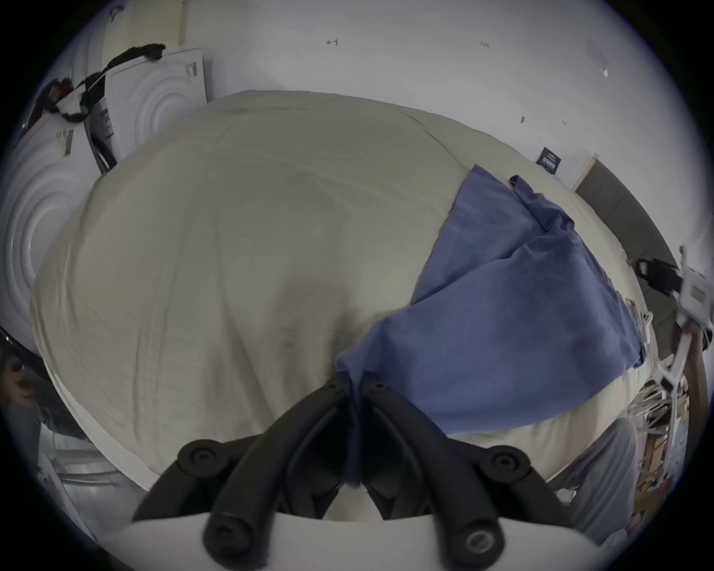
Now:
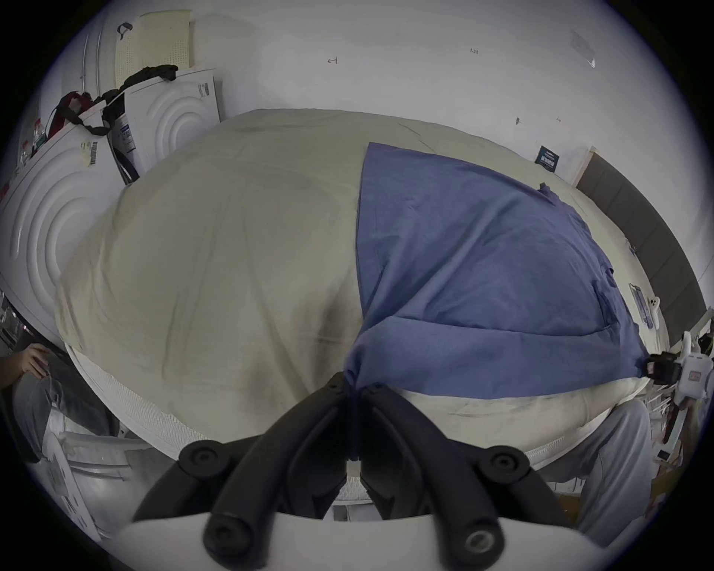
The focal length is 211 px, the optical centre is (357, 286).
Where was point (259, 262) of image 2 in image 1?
[231, 292]
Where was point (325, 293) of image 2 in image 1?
[320, 343]
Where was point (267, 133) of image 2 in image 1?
[253, 115]
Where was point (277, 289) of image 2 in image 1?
[255, 334]
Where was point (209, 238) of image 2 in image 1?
[172, 252]
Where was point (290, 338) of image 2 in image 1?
[277, 405]
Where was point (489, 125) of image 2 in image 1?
[493, 122]
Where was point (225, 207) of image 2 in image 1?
[194, 208]
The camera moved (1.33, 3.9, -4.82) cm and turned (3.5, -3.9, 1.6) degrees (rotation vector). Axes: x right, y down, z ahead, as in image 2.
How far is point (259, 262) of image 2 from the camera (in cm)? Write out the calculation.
In image 1: (231, 292)
Lens distortion: too large to triangulate
Depth by eye ~ 19.2 cm
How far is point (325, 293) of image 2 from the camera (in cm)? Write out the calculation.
In image 1: (320, 343)
Lens distortion: small
With the camera's turn undone = (320, 343) rotated by (-3.5, 3.9, -1.6) degrees = (336, 357)
Disparity in y = 357 - 293 = 64 px
Pixels from centre = 357 - 286 = 71 px
Depth = (focal length * move down - pixels from centre * move ahead) / disparity = (211 * 3.9 - 71 * (-4.82)) / 64 = (822.9 - (-342.22)) / 64 = 1165.12 / 64 = 18.2 cm
